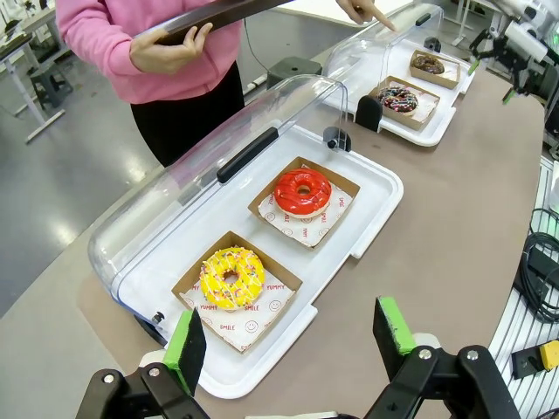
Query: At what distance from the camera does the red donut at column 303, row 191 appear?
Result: About 518 mm.
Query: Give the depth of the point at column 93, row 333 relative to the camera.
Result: About 1260 mm.
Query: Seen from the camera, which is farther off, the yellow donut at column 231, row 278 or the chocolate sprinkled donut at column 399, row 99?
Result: The chocolate sprinkled donut.
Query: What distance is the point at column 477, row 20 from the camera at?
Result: About 3021 mm.
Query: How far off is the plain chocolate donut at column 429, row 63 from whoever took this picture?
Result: About 739 mm.
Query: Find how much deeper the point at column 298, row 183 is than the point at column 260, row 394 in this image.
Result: About 142 mm.
